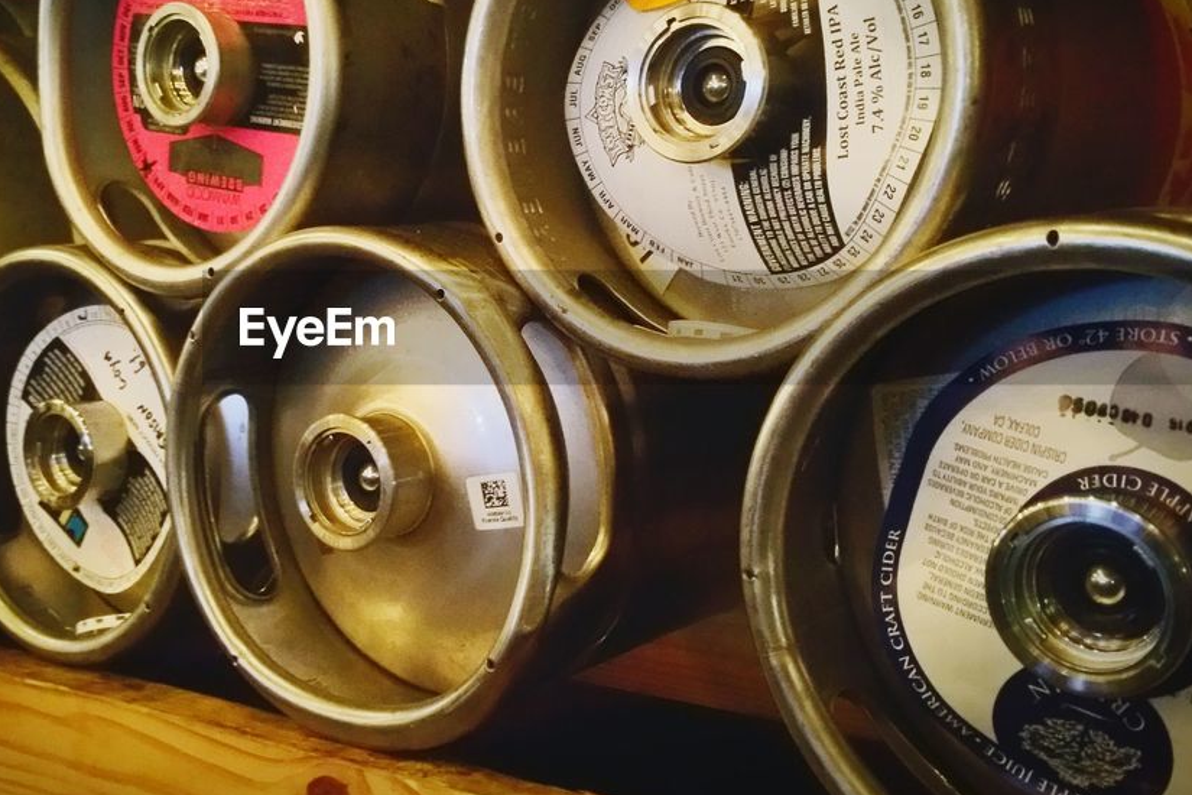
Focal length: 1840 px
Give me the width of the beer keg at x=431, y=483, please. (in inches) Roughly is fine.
10 inches

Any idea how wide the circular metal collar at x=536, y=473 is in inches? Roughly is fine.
9 inches

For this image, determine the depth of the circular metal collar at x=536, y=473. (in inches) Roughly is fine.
32 inches

